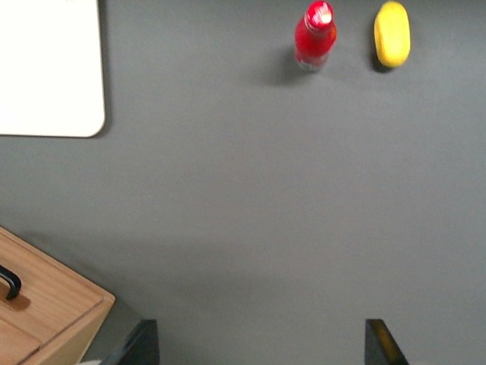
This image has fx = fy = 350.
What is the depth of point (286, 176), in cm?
57.7
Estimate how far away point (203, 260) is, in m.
0.609
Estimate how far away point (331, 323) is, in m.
0.626
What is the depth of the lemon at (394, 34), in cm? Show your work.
Physical size ~ 5.2 cm
Opposite edges: (373, 34), (410, 34)
Size in pixels = 410 - 373 = 37 px
Distance from the camera = focal length * physical size / size in pixels = 350 * 5.2 / 37 = 49.2 cm
